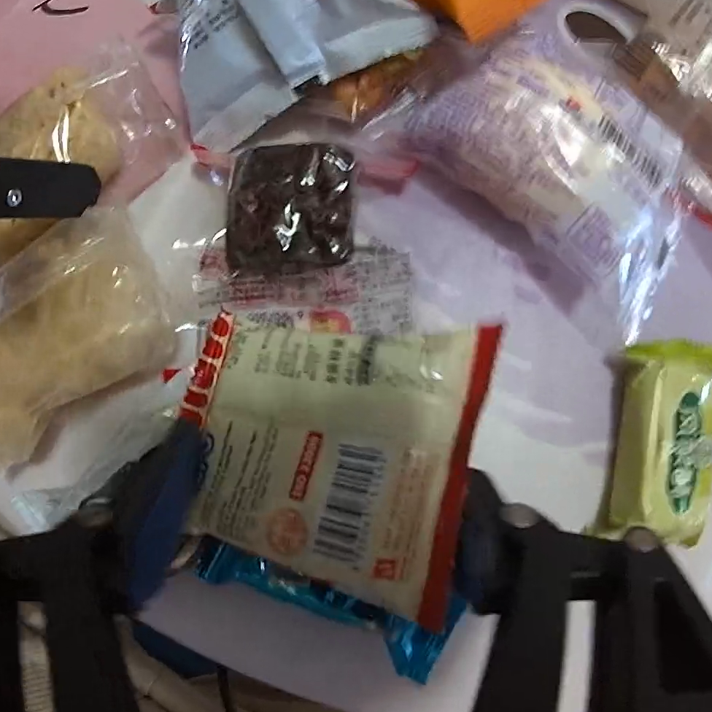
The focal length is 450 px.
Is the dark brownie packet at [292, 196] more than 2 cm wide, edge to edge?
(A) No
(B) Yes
B
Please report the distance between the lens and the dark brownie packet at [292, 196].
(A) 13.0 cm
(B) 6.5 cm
A
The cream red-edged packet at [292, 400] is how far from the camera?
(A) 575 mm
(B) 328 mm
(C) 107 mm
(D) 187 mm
C
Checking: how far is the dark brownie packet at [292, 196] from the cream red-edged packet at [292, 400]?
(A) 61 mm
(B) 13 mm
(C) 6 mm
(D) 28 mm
A
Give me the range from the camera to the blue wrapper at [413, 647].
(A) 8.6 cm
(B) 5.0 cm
A
